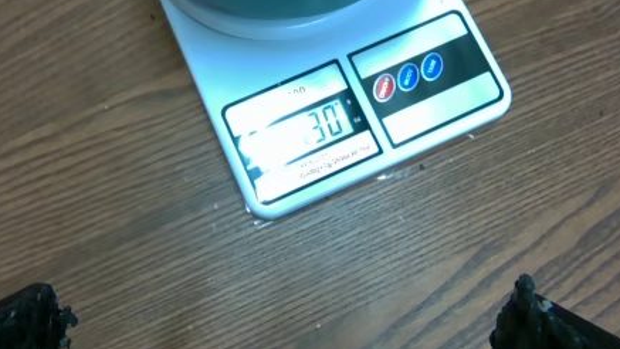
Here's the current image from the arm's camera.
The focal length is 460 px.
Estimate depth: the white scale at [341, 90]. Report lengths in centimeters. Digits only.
24
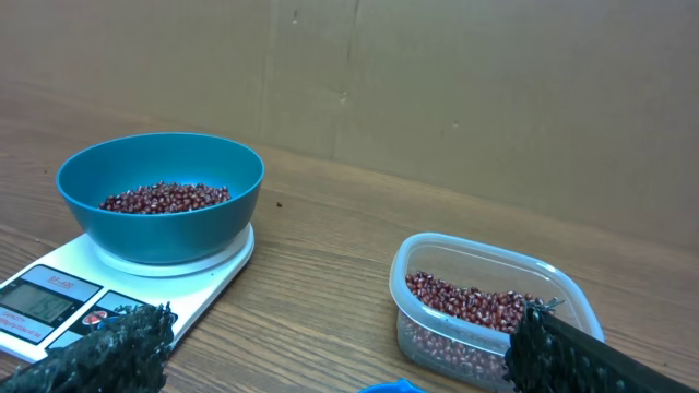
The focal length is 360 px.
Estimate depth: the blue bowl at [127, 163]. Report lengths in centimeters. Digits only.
36
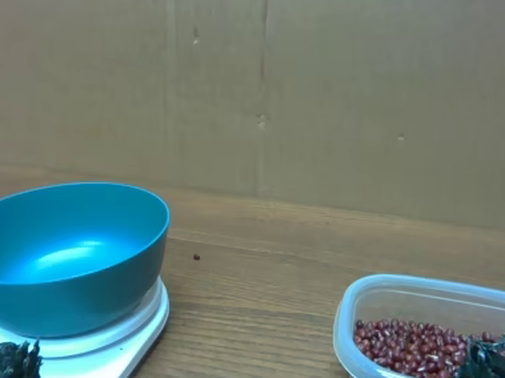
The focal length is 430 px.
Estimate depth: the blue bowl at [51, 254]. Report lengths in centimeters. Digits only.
40
